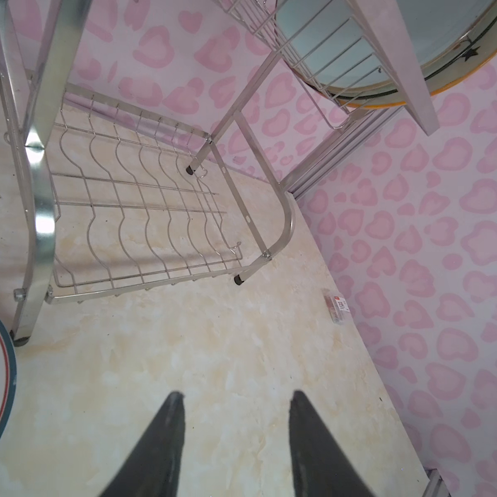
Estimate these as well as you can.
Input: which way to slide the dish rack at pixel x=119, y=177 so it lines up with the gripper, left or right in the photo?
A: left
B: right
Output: B
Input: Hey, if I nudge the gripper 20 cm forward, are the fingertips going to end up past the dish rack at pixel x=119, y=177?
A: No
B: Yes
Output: A
